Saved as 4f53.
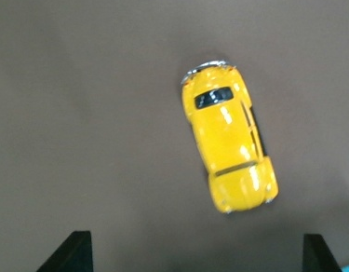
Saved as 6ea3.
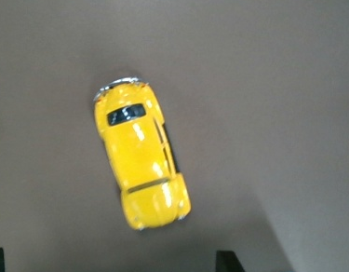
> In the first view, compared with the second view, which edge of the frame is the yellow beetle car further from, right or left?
left
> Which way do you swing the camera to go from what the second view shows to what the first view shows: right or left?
left
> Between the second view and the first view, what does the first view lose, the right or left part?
right
